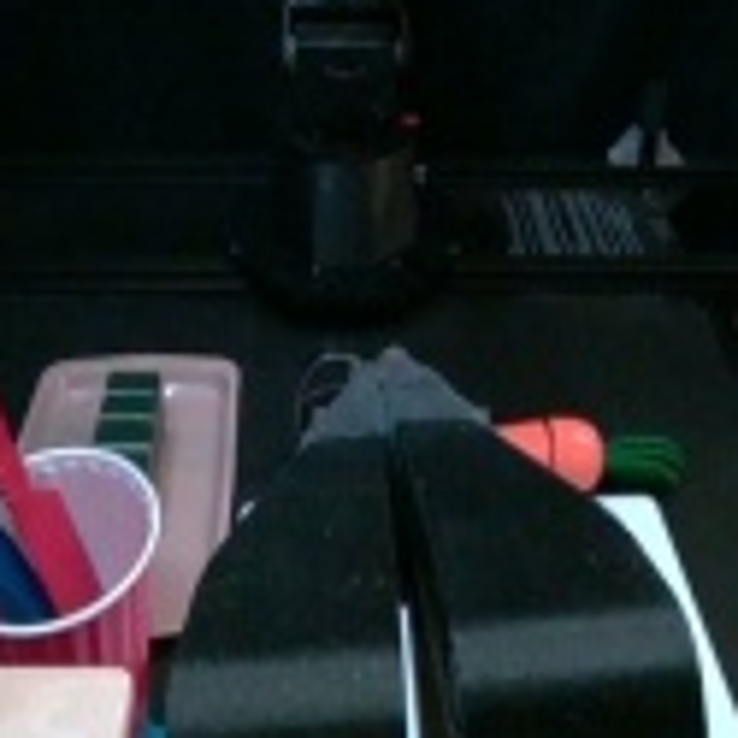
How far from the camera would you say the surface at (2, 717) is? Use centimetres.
30.8 centimetres.
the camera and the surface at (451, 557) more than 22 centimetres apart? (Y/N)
N.
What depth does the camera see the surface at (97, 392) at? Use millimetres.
620 millimetres.
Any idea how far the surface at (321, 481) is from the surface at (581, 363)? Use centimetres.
57.3 centimetres.
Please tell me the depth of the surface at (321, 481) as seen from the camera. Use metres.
0.111 metres.
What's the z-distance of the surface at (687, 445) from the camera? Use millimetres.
599 millimetres.
